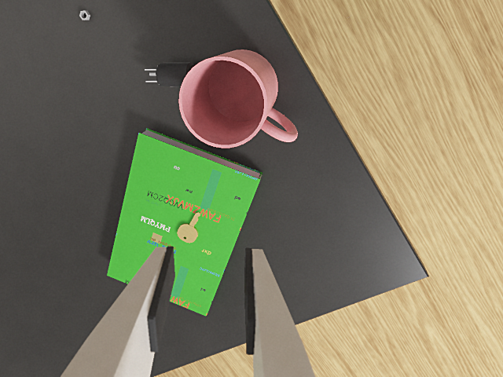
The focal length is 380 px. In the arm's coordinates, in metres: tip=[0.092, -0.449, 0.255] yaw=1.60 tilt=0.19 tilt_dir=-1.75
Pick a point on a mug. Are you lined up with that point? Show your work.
Mug: at (233, 100)
Where the gripper would land: (283, 97)
Error right in the picture ~ -0.057 m
Error up in the picture ~ -0.005 m
Picture right, in the arm's axes = (cos(yaw), sin(yaw)) = (cos(1.60), sin(1.60)) = (-0.029, 1.000)
Picture up, in the arm's axes = (-sin(yaw), cos(yaw)) = (-1.000, -0.029)
Move = error right * picture right + error up * picture up = -0.057 * (-0.029, 1.000) + (-0.005) * (-1.000, -0.029) = (0.007, -0.057) m
Goal = tip + move = (0.092, -0.449) + (0.007, -0.057) = (0.099, -0.506) m
Distance to move = sqrt(0.007**2 + (-0.057)**2) = 0.057 m
Lined up (within 0.02 m)? 0.057 >= 0.02, so no
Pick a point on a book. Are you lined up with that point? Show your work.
Book: at (174, 201)
Where the gripper would land: (283, 97)
Error right in the picture ~ -0.127 m
Error up in the picture ~ -0.132 m
Picture right, in the arm's axes = (cos(yaw), sin(yaw)) = (cos(1.60), sin(1.60)) = (-0.029, 1.000)
Picture up, in the arm's axes = (-sin(yaw), cos(yaw)) = (-1.000, -0.029)
Move = error right * picture right + error up * picture up = -0.127 * (-0.029, 1.000) + (-0.132) * (-1.000, -0.029) = (0.136, -0.123) m
Goal = tip + move = (0.092, -0.449) + (0.136, -0.123) = (0.228, -0.572) m
Distance to move = sqrt(0.136**2 + (-0.123)**2) = 0.183 m
Lined up (within 0.02 m)? 0.183 >= 0.02, so no
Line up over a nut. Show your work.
Nut: at (82, 15)
Where the gripper would land: (283, 97)
Error right in the picture ~ -0.236 m
Error up in the picture ~ 0.082 m
Picture right, in the arm's axes = (cos(yaw), sin(yaw)) = (cos(1.60), sin(1.60)) = (-0.029, 1.000)
Picture up, in the arm's axes = (-sin(yaw), cos(yaw)) = (-1.000, -0.029)
Move = error right * picture right + error up * picture up = -0.236 * (-0.029, 1.000) + 0.082 * (-1.000, -0.029) = (-0.075, -0.238) m
Goal = tip + move = (0.092, -0.449) + (-0.075, -0.238) = (0.017, -0.687) m
Distance to move = sqrt((-0.075)**2 + (-0.238)**2) = 0.250 m
Lined up before the move (within 0.02 m)? 0.250 >= 0.02, so no
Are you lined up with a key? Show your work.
Key: at (189, 230)
Where the gripper would land: (283, 97)
Error right in the picture ~ -0.107 m
Error up in the picture ~ -0.170 m
Picture right, in the arm's axes = (cos(yaw), sin(yaw)) = (cos(1.60), sin(1.60)) = (-0.029, 1.000)
Picture up, in the arm's axes = (-sin(yaw), cos(yaw)) = (-1.000, -0.029)
Move = error right * picture right + error up * picture up = -0.107 * (-0.029, 1.000) + (-0.170) * (-1.000, -0.029) = (0.173, -0.102) m
Goal = tip + move = (0.092, -0.449) + (0.173, -0.102) = (0.265, -0.551) m
Distance to move = sqrt(0.173**2 + (-0.102)**2) = 0.201 m
Lined up (within 0.02 m)? 0.201 >= 0.02, so no
